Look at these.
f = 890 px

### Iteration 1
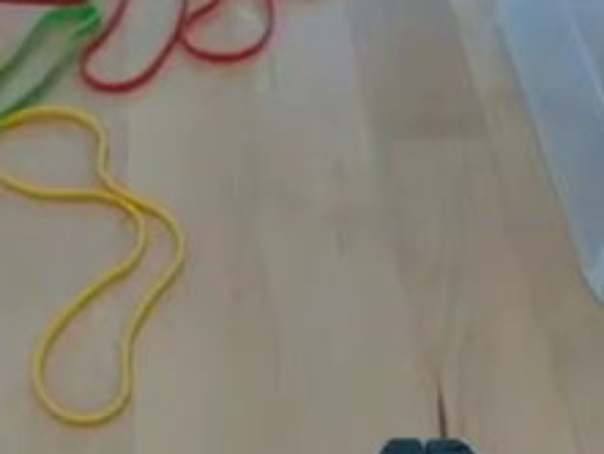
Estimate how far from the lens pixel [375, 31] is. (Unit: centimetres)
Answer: 38.8
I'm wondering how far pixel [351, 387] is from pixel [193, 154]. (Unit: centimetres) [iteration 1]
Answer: 11.1

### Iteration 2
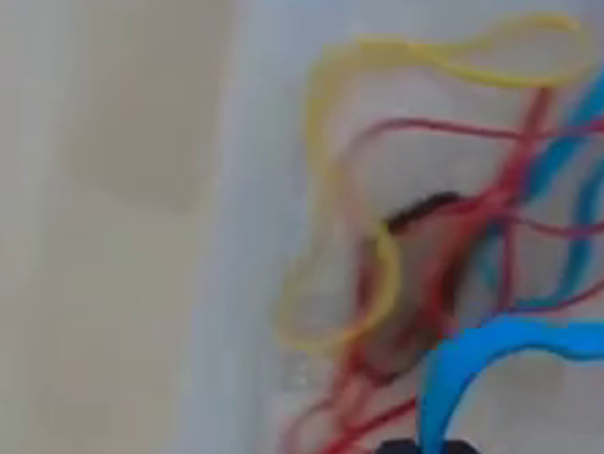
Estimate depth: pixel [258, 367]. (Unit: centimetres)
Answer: 25.4
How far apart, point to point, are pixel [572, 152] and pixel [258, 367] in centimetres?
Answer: 10.7
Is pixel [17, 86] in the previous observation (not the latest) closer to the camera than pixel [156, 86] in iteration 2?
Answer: no
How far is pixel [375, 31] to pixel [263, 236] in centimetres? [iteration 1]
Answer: 12.0

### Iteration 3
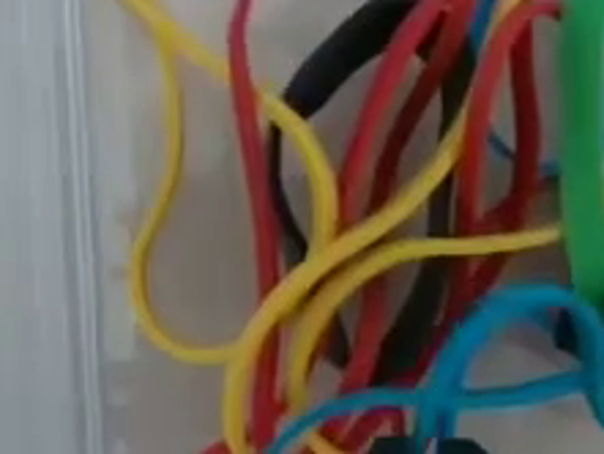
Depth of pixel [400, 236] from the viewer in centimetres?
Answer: 11.7

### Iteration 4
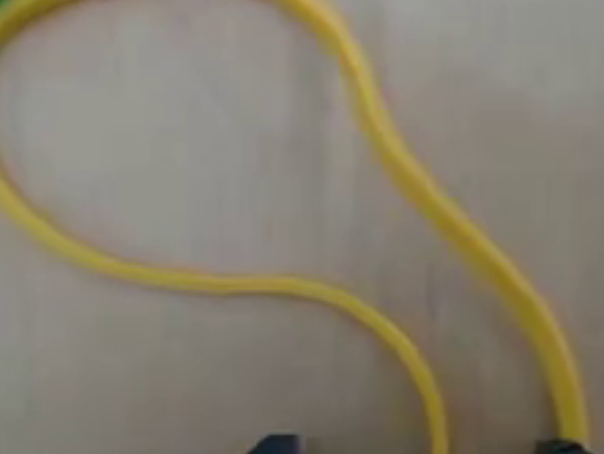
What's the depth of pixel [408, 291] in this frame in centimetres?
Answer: 9.5
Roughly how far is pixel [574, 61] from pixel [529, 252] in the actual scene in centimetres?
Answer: 2.0
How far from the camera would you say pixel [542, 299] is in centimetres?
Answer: 9.3
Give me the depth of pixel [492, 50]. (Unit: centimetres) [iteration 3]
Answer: 11.8
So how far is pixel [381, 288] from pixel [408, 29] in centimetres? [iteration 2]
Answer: 7.2
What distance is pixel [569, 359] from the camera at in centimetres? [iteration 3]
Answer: 14.1
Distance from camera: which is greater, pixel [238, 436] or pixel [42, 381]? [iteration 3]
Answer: pixel [42, 381]
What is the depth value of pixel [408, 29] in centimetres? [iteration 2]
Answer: 25.2
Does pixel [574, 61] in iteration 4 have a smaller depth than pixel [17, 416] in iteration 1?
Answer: yes
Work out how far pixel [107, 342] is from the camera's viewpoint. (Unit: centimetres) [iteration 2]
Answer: 25.9
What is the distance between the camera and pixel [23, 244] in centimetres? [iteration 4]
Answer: 10.0
